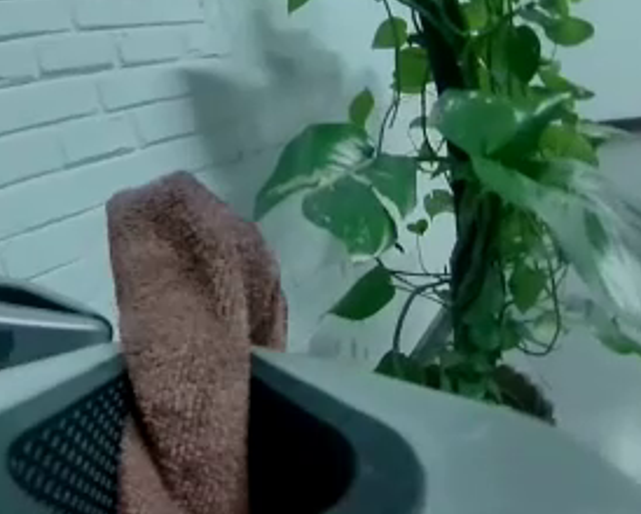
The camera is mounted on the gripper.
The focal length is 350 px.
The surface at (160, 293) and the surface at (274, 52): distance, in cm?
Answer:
They're about 71.1 centimeters apart.
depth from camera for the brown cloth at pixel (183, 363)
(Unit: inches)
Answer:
It's roughly 3.1 inches from the lens.
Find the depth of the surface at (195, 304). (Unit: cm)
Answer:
Approximately 8.6 centimeters.
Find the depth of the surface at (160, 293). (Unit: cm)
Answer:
It's about 8.5 centimeters away.
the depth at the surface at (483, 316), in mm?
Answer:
Roughly 638 millimeters from the viewpoint.
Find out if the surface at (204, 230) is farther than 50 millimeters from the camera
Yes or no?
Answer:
Yes
